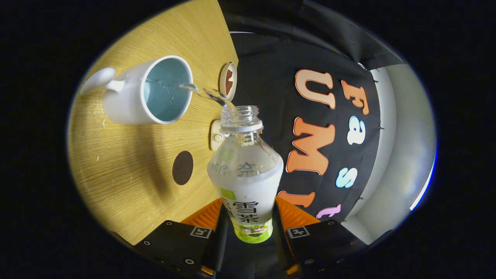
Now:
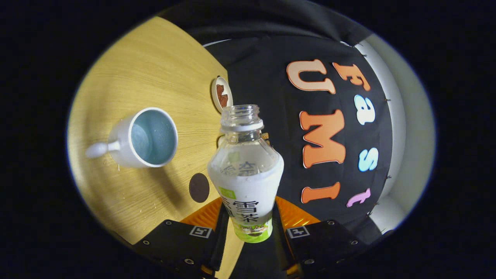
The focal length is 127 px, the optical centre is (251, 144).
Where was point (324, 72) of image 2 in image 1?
[330, 86]
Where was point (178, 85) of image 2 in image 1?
[196, 57]
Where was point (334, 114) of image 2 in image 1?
[327, 128]
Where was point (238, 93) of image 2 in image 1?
[243, 84]
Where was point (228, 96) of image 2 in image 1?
[232, 84]
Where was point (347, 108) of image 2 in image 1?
[340, 125]
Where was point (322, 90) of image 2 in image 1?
[323, 103]
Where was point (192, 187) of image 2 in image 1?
[176, 165]
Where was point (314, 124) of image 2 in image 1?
[306, 132]
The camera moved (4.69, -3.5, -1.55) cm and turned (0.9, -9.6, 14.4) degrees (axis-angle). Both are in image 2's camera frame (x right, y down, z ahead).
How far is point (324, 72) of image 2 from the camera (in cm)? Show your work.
Match in image 1: (330, 86)
Lens distortion: too large to triangulate
Depth ≈ 64.8 cm
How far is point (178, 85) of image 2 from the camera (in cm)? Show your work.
Match in image 1: (196, 57)
Lens distortion: too large to triangulate
Depth ≈ 32.4 cm
